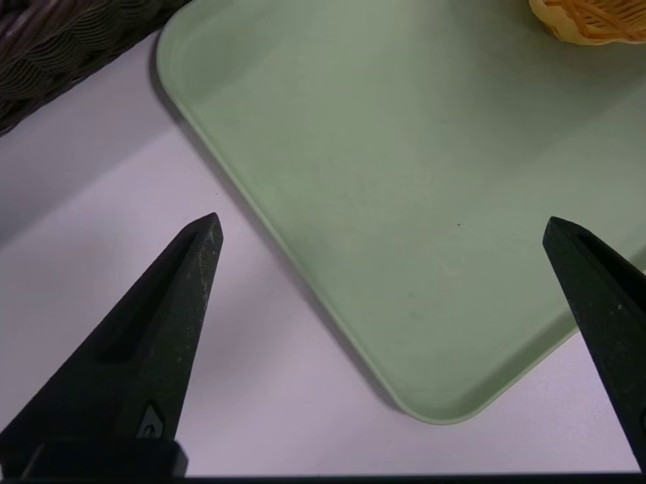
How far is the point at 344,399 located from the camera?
0.782ft

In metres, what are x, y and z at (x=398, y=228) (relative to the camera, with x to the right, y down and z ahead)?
(0.043, -0.008, 0.242)

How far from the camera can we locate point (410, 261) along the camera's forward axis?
0.793 feet

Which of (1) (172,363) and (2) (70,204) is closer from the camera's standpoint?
(1) (172,363)

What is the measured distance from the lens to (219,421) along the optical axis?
236 millimetres

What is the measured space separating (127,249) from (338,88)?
14.5cm

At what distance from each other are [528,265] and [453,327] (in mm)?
57

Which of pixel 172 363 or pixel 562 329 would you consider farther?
pixel 562 329

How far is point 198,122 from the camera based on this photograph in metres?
0.242

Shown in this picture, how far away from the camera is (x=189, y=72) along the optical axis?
24.3 cm

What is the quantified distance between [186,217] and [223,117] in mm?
59

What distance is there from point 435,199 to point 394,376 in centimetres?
10.2

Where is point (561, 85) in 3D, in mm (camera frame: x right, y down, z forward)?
(143, -94, 250)

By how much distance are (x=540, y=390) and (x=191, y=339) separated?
0.721 feet

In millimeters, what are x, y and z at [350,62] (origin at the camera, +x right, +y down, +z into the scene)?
(16, -103, 247)

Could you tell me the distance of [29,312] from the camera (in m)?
0.236

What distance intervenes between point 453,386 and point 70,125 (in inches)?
10.01

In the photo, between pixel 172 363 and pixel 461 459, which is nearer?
pixel 172 363

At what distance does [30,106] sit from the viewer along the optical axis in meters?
0.230

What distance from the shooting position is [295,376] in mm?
238

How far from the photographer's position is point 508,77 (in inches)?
9.80
